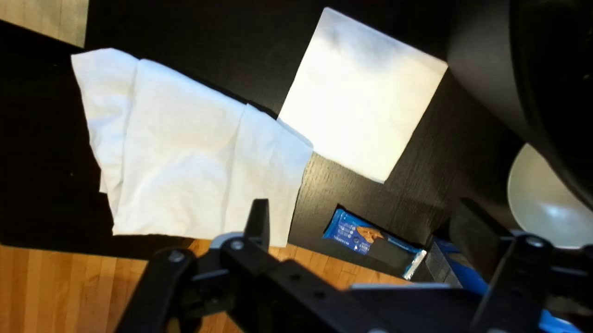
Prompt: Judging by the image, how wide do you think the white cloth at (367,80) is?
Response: 0.167 m.

